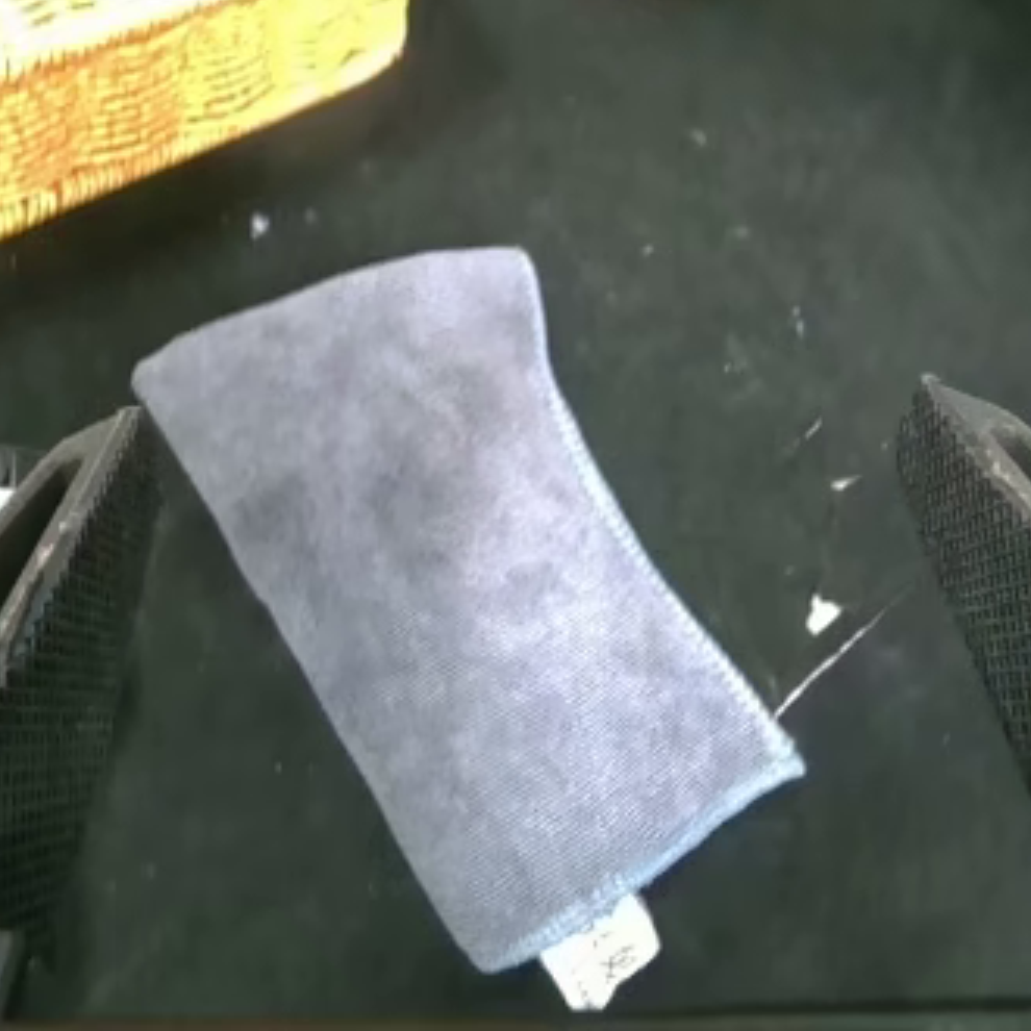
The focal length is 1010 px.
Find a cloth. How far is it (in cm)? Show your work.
Pixel: (560, 732)
Edge pixels: (312, 290), (651, 877)
Size in pixels = √((651 − 312)² + (877 − 290)²) = 678 px
True size ≈ 16.6 cm
Depth = focal length × true size ÷ size in pixels = 1010 × 16.6 ÷ 678 = 24.7 cm
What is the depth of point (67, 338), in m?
0.270
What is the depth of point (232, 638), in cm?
25.5
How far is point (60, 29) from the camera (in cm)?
22.2
